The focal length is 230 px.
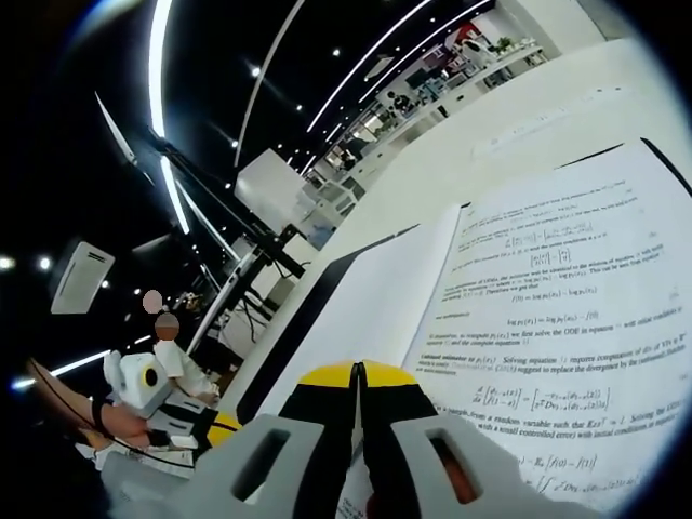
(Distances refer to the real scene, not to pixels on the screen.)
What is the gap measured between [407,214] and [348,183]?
3013mm

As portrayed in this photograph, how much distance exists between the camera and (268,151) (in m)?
4.44

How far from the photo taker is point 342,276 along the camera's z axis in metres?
0.33

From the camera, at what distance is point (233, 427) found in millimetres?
178

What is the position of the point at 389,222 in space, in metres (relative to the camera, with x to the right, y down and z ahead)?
(0.053, -0.065, 0.341)

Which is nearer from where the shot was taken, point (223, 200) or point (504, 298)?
point (504, 298)

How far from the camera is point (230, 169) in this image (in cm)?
395.4

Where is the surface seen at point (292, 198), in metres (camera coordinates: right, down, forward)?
(-1.231, -1.313, 4.276)

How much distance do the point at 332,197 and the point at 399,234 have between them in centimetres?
319.3

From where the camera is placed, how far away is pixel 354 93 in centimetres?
454.3

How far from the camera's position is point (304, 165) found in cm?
519.0

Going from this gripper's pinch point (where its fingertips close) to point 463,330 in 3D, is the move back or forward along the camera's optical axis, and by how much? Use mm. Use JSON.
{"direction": "back", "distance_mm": 21}

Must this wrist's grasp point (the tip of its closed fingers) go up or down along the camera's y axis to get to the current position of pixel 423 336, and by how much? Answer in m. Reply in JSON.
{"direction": "up", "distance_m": 0.020}

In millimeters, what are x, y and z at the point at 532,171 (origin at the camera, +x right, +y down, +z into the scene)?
(156, -82, 144)

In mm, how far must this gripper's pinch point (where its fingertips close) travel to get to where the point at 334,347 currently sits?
77

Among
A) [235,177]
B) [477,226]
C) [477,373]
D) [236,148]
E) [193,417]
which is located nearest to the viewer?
[477,373]

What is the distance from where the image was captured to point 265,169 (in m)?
4.28

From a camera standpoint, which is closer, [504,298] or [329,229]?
[504,298]

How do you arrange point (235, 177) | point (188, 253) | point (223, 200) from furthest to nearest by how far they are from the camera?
point (235, 177)
point (188, 253)
point (223, 200)

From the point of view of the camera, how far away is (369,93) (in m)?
4.52

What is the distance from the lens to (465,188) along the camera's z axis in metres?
0.23

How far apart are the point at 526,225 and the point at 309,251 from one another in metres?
1.98

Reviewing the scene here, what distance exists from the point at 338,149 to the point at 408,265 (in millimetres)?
5521

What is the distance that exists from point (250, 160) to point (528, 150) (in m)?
5.35

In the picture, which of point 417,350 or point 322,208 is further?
point 322,208

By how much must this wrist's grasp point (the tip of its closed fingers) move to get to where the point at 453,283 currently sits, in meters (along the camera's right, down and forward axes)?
(0.058, -0.050, 0.009)

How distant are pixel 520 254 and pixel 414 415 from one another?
0.327 feet
